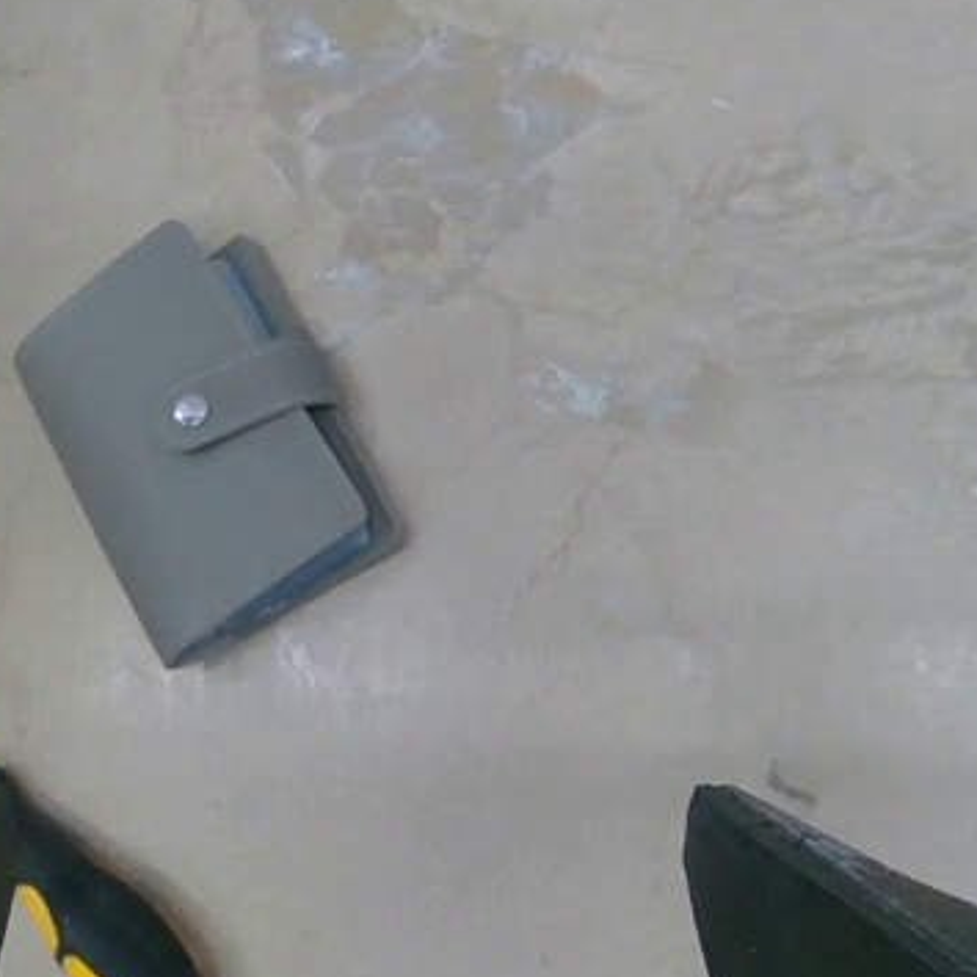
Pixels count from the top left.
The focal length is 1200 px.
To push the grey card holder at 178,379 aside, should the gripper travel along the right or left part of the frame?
Left.
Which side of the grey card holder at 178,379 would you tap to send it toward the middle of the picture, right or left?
Left.
